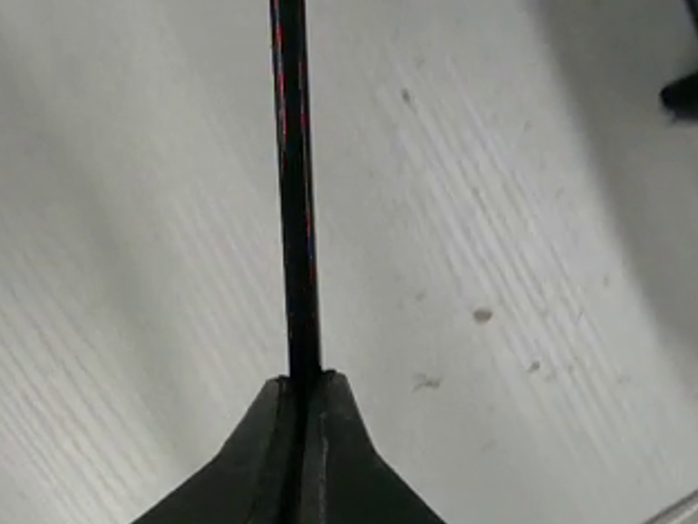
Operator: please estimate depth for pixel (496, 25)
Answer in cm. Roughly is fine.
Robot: around 27 cm
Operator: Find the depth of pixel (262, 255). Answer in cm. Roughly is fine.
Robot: around 27 cm
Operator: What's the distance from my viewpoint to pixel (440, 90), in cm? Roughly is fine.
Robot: around 27 cm
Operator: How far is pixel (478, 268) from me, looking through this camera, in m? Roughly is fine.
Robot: around 0.28 m
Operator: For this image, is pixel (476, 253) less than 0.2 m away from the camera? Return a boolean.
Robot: false
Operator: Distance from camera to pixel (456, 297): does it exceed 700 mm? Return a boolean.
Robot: false
